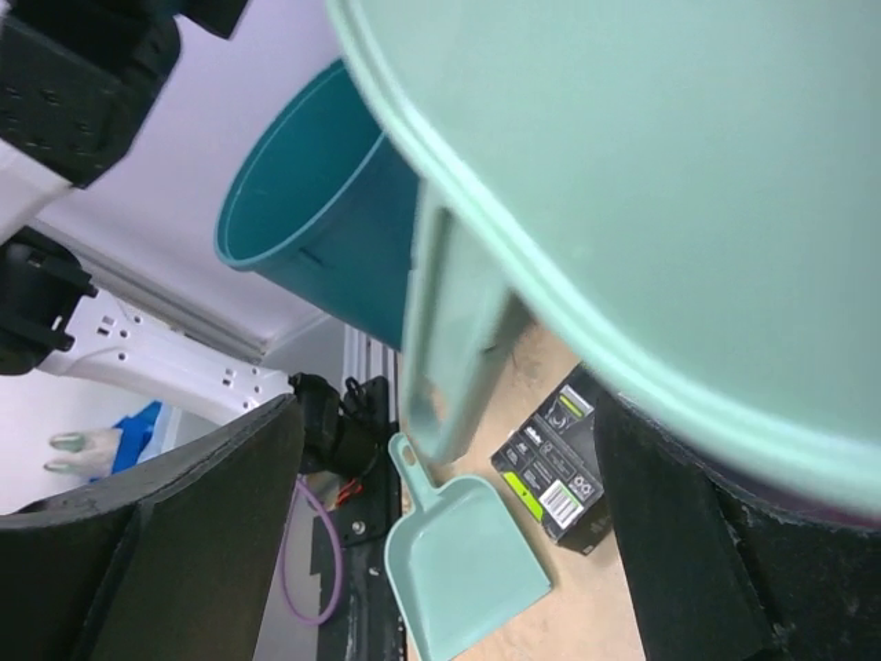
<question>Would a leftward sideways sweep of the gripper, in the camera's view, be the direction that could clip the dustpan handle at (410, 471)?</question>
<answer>Yes.</answer>
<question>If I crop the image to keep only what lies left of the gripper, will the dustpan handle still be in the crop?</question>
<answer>Yes.</answer>
